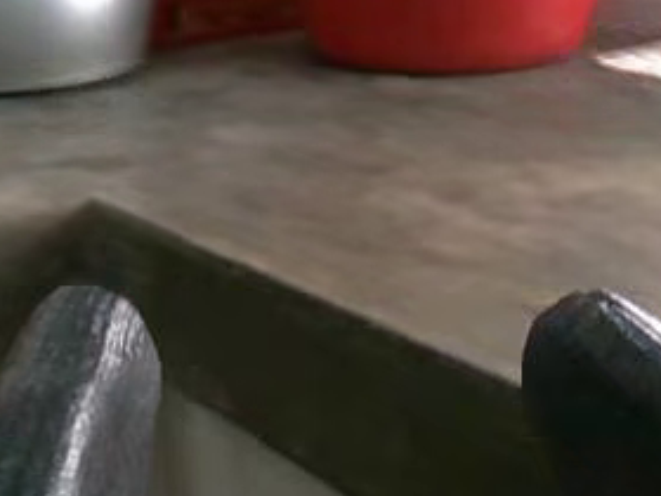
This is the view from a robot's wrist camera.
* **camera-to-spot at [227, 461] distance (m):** 0.421
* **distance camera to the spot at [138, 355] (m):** 0.092
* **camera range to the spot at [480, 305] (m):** 0.315
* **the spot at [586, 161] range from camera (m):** 0.467
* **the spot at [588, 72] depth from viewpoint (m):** 0.674
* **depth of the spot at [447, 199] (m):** 0.415
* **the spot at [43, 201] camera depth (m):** 0.413
